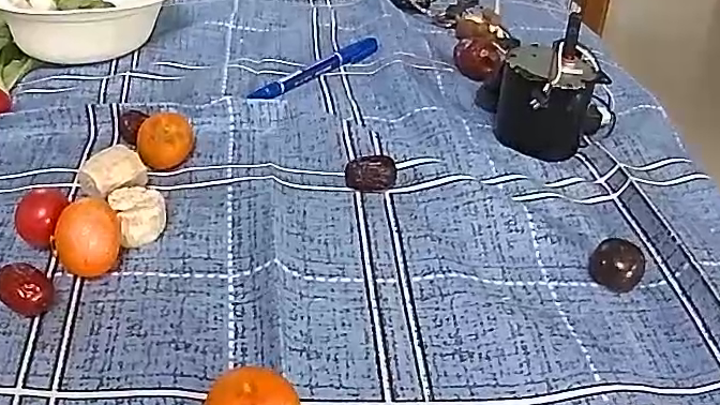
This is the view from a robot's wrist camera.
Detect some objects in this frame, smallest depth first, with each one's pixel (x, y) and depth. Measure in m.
red cherry tomato: [38, 212], 0.297 m
beige cut root piece: [140, 211], 0.305 m
beige cut root piece: [119, 166], 0.327 m
red dried date: [375, 173], 0.340 m

